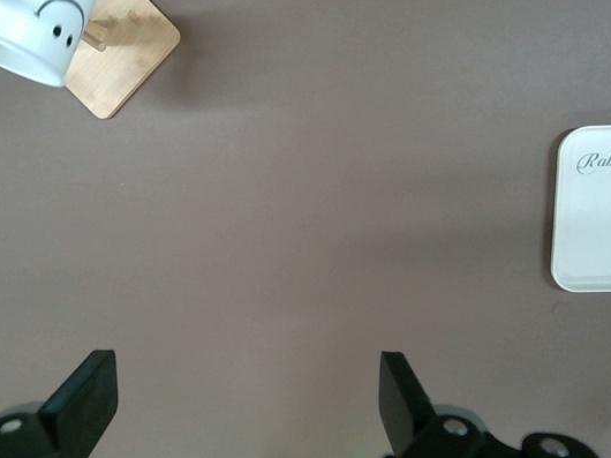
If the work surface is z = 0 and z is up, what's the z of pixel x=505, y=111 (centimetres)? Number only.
0.0
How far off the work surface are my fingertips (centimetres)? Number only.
45.4
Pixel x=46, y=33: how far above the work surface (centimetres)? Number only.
27.6
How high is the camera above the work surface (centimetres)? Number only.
60.5
